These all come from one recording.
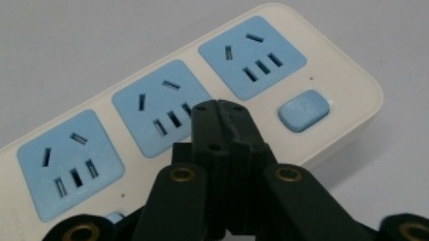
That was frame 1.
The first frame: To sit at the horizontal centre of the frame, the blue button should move left.
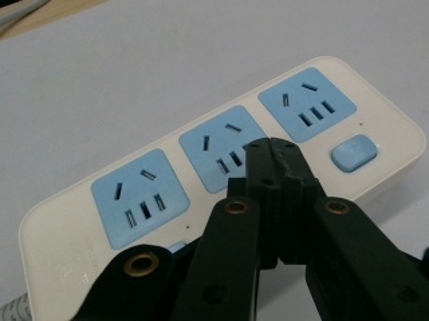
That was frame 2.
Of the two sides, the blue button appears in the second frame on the right.
